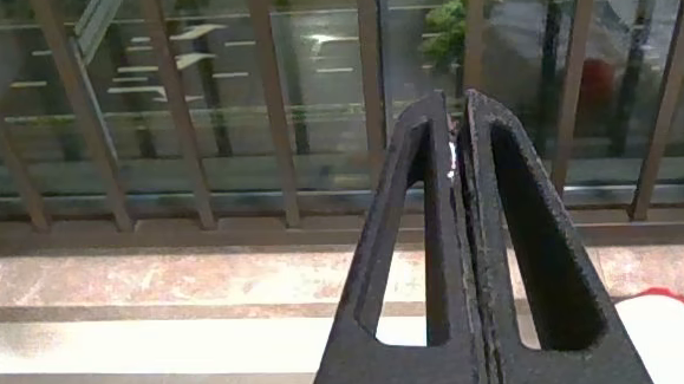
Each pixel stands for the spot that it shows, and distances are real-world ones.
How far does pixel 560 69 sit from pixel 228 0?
42.3 centimetres

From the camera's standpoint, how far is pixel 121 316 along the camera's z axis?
1.18 m

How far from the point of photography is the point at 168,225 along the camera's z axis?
119.6cm

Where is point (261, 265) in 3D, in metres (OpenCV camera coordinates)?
(-0.122, 0.108, 1.189)

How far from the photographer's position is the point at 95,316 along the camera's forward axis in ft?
3.88

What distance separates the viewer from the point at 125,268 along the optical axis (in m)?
1.21

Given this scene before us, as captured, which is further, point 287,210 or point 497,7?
point 287,210

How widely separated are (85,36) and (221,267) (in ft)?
1.31

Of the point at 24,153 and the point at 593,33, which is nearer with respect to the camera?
the point at 593,33

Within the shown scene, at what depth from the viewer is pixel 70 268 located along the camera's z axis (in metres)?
1.21

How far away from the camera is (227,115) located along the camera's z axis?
1.06m

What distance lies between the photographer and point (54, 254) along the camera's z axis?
1226 millimetres

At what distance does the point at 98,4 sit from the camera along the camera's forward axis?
3.094ft

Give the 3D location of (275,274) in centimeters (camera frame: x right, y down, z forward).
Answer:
(-10.0, 12.1, 117.6)

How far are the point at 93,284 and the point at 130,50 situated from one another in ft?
1.29

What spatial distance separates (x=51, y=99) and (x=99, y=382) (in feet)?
1.73

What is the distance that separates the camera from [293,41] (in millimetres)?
964

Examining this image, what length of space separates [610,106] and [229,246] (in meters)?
0.59

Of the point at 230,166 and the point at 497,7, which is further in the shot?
the point at 230,166

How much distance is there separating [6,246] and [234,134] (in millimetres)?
423

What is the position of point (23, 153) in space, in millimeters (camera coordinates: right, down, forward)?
(-462, -59, 1144)
